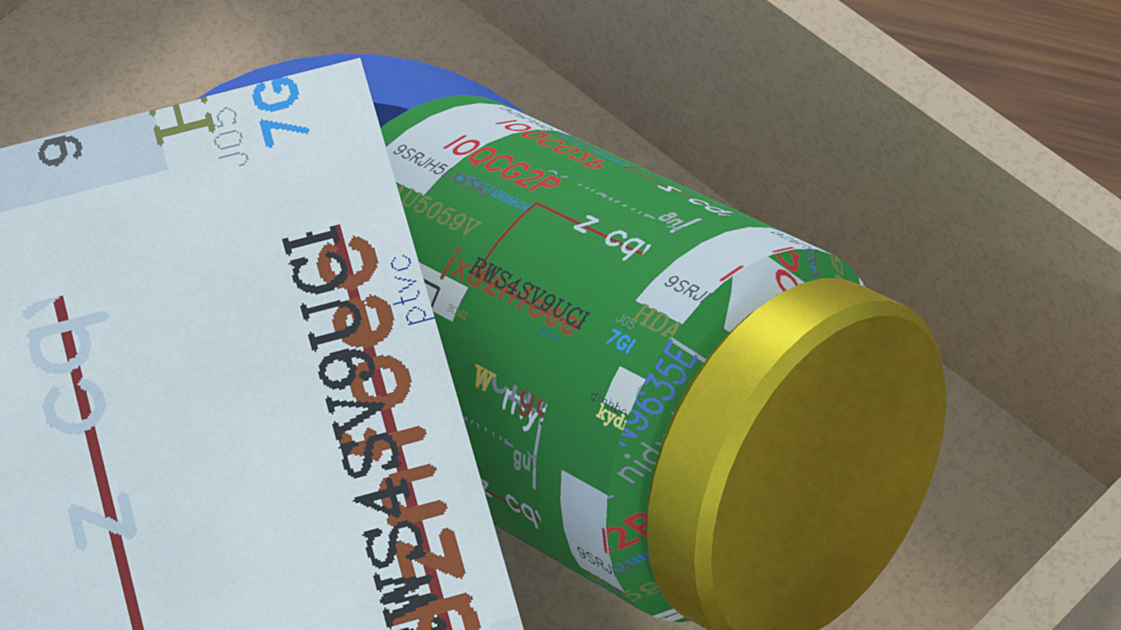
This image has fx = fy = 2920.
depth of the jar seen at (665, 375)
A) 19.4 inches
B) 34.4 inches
A
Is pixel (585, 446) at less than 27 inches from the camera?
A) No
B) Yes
B
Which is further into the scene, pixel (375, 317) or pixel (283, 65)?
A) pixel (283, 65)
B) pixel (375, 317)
A
